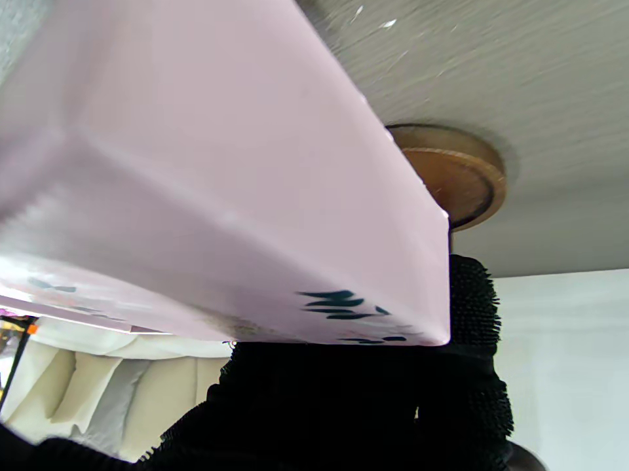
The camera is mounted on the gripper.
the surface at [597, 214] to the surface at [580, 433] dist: 8.6 inches
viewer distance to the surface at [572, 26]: 5.7 inches
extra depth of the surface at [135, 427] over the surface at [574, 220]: 12.2 inches
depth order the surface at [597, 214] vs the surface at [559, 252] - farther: the surface at [559, 252]
